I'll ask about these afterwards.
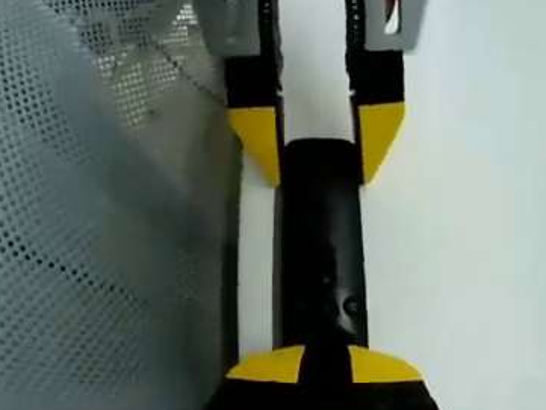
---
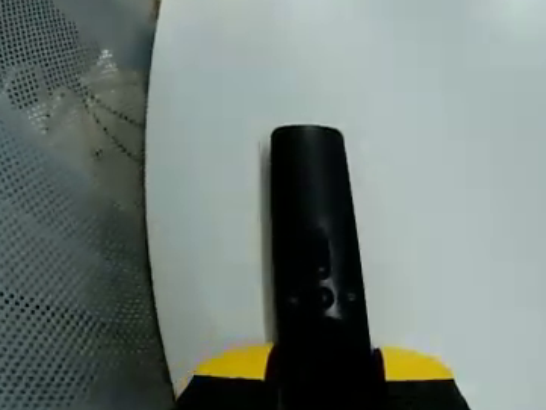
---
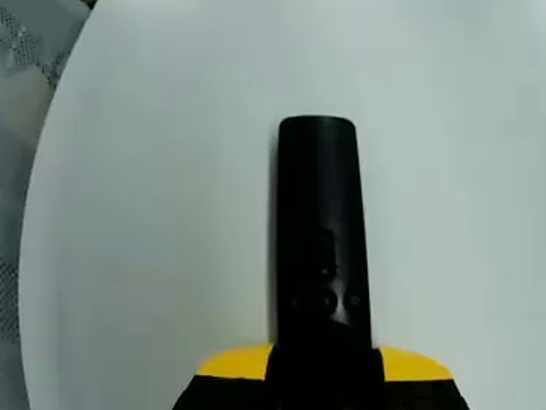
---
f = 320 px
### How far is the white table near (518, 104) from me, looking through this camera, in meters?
0.154

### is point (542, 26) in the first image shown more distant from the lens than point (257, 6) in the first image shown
Yes.

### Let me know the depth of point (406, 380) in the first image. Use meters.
0.073

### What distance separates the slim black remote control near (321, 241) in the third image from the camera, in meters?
0.120

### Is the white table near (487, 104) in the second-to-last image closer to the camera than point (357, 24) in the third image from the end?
No.

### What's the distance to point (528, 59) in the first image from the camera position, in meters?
0.183

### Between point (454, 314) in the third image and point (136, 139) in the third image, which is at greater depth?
point (136, 139) in the third image

